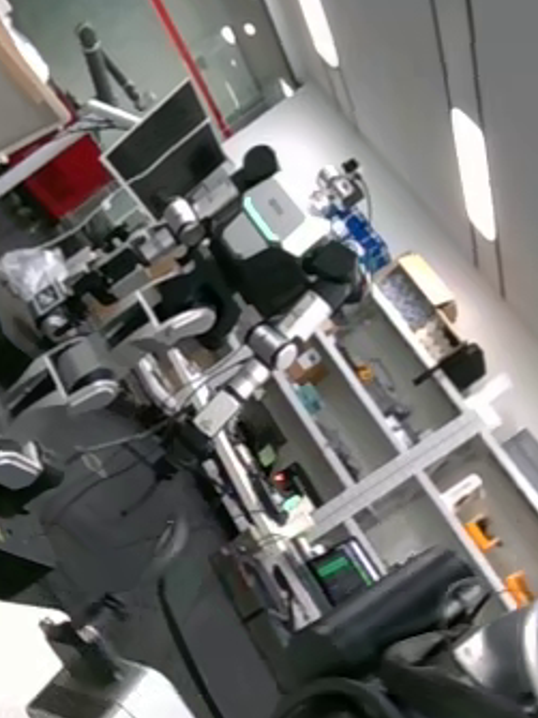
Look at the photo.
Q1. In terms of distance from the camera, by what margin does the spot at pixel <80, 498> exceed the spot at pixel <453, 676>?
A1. About 10.9 feet

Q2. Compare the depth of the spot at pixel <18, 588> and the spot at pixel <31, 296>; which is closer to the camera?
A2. The spot at pixel <18, 588>

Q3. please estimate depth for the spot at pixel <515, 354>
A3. About 20.2 feet

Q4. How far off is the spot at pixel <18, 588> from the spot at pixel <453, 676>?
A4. About 8.0 feet

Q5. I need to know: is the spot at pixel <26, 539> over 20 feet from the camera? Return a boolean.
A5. False

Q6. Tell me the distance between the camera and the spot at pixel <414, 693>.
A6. About 0.9 feet

